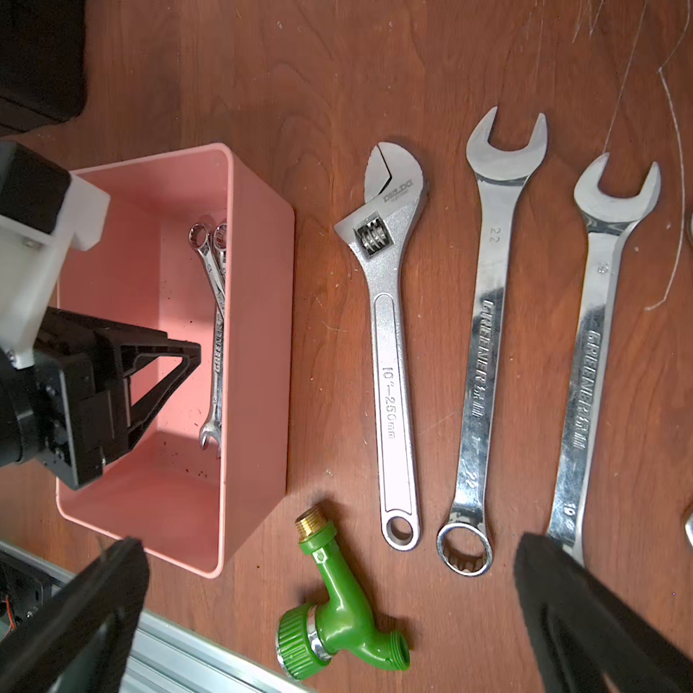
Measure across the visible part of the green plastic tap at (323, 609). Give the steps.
True span ≈ 6.6 cm
Endpoints: (276, 640), (360, 587)
Span in the image = √((360 - 276)² + (640 - 587)²) = 99 px
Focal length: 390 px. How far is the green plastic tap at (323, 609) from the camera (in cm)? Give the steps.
Depth = focal length · true span / span in the image = 390 · 6.6 / 99 = 26.0 cm
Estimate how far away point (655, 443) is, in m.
0.200
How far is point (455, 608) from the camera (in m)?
0.247
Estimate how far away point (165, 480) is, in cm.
32.5
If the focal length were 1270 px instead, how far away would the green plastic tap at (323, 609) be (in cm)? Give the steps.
Depth = focal length · true span / span in the image = 1270 · 6.6 / 99 = 84.7 cm
